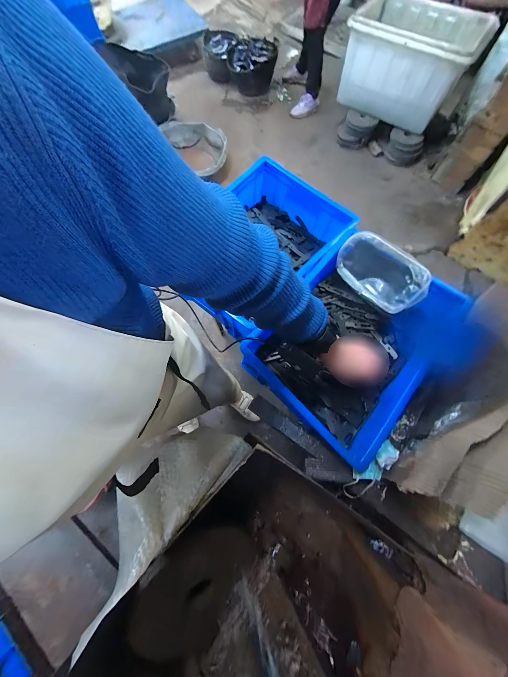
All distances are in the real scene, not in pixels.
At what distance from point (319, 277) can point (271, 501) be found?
19.02 inches

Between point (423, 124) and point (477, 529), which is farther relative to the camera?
point (423, 124)

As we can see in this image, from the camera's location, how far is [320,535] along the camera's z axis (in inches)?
18.41

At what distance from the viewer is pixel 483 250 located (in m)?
0.199

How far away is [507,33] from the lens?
136.1 centimetres

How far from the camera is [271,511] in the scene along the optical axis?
0.451m

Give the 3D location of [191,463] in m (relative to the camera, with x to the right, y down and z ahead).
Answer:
(-0.119, 0.239, 0.462)

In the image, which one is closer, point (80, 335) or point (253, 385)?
point (80, 335)

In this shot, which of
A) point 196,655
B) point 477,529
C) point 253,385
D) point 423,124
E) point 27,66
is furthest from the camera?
point 423,124

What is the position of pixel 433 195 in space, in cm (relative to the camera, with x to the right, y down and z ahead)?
(118.5, -94.5, 159.7)

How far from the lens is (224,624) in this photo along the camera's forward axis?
0.380m

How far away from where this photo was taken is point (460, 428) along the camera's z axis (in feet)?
0.909

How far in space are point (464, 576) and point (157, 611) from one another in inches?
17.87

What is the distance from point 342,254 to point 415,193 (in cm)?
157.1

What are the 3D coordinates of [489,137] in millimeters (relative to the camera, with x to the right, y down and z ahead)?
(1329, -1135, 1368)

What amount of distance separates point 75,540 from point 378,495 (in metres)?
1.278

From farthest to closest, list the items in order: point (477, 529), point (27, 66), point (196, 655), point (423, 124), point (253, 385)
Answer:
point (423, 124)
point (253, 385)
point (196, 655)
point (477, 529)
point (27, 66)

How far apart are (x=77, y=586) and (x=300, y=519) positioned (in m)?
1.067

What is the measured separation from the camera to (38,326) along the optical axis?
0.434ft

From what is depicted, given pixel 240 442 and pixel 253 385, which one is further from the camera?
pixel 253 385

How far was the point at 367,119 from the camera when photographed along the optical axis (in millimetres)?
1614

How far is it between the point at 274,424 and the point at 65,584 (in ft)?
3.886

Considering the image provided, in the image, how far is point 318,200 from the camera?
2.013 feet
